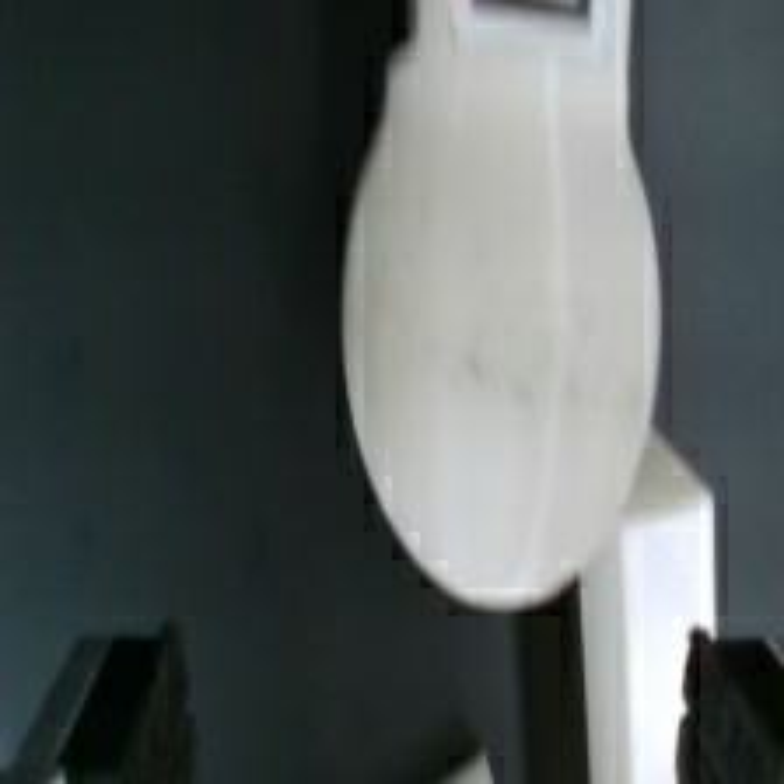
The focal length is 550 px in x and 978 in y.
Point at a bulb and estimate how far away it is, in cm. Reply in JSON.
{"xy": [502, 285], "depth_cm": 8.3}
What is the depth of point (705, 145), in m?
0.139
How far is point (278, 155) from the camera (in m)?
0.134
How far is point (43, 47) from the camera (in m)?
0.127
